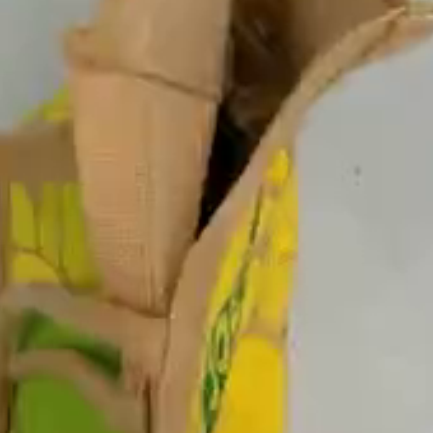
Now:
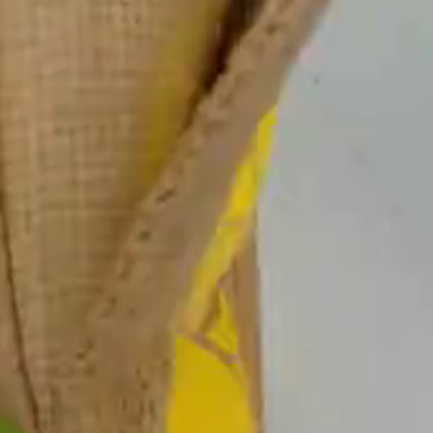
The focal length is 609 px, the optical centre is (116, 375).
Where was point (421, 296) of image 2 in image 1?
out of view
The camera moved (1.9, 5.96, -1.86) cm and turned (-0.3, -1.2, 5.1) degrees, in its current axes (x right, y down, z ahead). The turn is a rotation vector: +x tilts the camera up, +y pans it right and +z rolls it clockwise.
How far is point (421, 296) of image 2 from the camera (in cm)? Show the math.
Same point in image 1: out of view, so can't triangulate
Depth by eye ≈ 52.7 cm
